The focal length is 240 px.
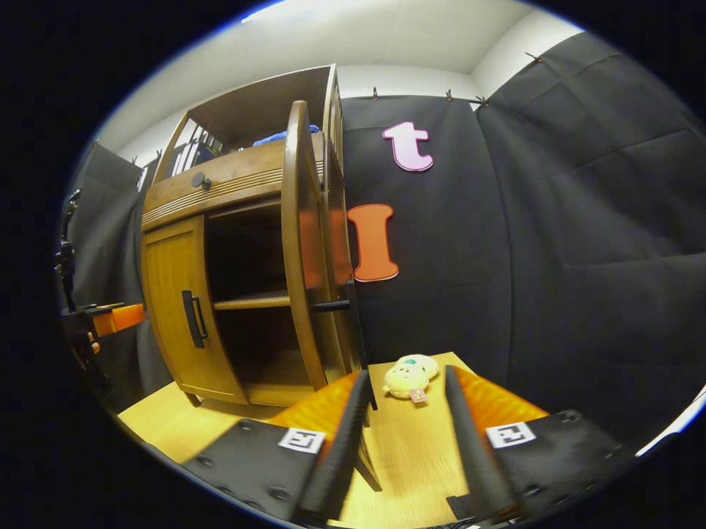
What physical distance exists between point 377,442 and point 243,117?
135.2 cm

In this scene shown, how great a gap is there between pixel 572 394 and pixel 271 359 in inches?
43.73

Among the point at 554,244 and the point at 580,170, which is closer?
the point at 580,170

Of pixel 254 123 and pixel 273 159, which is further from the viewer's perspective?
pixel 254 123

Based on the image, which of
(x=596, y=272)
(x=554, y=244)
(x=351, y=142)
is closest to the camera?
(x=596, y=272)

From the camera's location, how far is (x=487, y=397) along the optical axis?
82 millimetres

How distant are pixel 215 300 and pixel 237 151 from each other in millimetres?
416

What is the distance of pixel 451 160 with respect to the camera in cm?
92.3

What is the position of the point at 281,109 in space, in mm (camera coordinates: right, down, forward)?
(-344, -723, 758)

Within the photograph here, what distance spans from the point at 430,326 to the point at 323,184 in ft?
2.526

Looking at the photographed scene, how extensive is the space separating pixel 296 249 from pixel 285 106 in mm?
957

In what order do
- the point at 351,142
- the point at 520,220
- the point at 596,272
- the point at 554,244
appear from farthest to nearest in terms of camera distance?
the point at 351,142
the point at 520,220
the point at 554,244
the point at 596,272

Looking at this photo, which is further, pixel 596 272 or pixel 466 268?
pixel 466 268

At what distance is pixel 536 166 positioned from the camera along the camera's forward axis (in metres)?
0.655

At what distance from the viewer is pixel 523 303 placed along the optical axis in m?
0.763

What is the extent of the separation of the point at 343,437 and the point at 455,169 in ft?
3.681

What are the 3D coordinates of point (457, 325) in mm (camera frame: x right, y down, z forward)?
(437, 300, 896)

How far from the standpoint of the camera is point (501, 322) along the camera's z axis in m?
0.841

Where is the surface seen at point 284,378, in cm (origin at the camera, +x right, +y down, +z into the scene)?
(-22.4, 38.1, 61.5)

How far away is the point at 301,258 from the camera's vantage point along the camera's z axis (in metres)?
0.170

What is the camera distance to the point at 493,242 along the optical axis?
2.862 feet

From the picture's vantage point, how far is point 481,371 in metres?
0.852

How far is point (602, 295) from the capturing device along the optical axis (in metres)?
0.396
